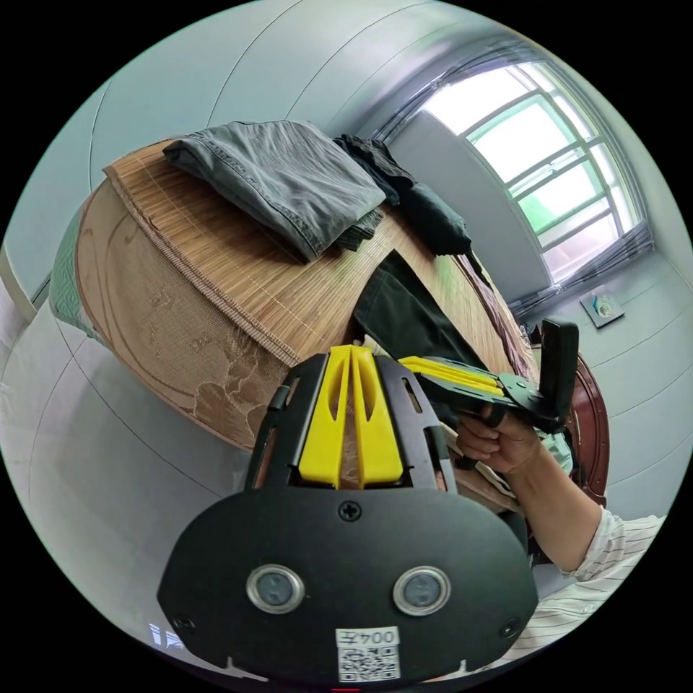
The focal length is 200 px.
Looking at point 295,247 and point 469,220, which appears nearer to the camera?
point 295,247

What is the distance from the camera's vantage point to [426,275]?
51.7 cm

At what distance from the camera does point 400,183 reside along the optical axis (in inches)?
20.55

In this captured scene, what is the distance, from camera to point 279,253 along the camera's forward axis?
0.24 metres

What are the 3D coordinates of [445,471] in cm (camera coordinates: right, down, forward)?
(3.5, 4.2, 6.1)

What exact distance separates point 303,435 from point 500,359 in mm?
997

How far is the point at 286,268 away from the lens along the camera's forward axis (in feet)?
0.77

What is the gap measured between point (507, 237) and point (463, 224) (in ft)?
6.86

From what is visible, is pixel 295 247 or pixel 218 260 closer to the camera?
pixel 218 260

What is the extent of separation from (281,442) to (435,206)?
79.2cm

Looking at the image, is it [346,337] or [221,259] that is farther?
[346,337]

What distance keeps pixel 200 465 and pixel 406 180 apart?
1.21m

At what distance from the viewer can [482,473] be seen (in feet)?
1.14

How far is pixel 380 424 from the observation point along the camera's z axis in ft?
0.25

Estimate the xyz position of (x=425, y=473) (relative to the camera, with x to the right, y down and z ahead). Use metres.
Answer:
(0.026, 0.041, 0.060)

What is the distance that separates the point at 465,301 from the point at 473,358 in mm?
289

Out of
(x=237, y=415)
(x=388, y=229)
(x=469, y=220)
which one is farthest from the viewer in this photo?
(x=469, y=220)

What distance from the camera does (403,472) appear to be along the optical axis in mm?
63

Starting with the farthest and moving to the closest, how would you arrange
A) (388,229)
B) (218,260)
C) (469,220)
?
(469,220)
(388,229)
(218,260)

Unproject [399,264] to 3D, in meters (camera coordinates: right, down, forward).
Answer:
(0.104, -0.184, 0.392)

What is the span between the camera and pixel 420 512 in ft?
0.15

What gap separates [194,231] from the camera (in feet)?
0.55

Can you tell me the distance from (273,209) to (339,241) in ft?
0.40
